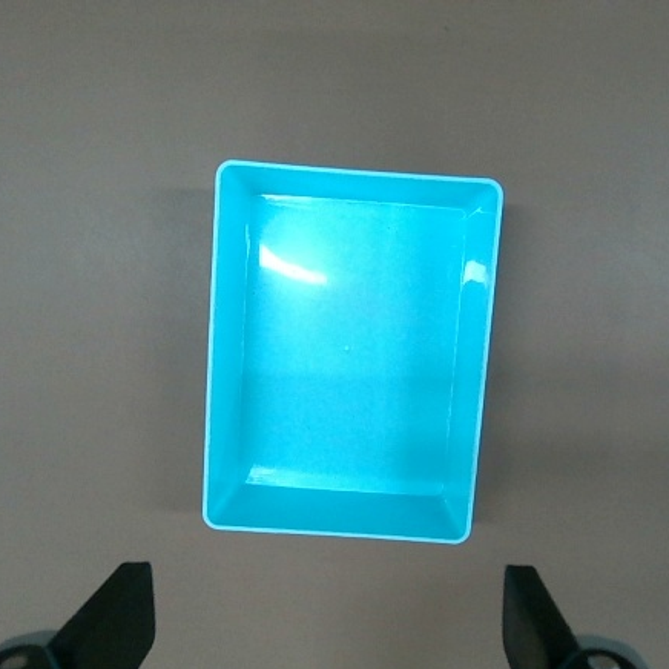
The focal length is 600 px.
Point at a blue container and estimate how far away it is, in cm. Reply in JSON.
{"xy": [352, 284], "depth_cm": 60.6}
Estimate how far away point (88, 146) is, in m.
0.58
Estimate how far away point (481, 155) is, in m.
0.59
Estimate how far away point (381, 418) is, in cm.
62.5
